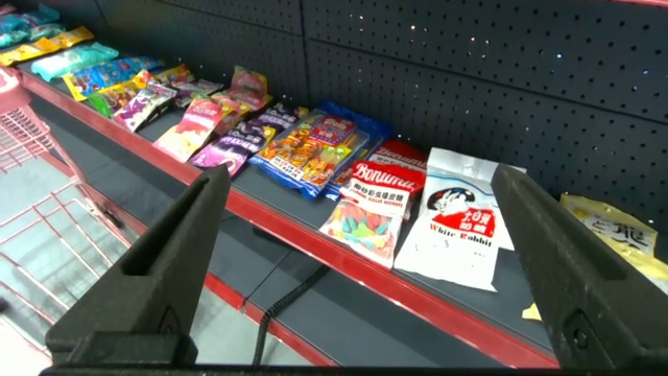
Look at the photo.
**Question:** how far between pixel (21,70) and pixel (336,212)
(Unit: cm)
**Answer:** 111.6 cm.

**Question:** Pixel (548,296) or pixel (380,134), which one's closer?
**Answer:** Pixel (548,296).

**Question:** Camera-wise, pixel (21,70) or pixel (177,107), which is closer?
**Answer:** Pixel (177,107).

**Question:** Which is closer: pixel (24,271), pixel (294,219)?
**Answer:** Pixel (294,219).

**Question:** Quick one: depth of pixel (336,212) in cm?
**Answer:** 56.4 cm.

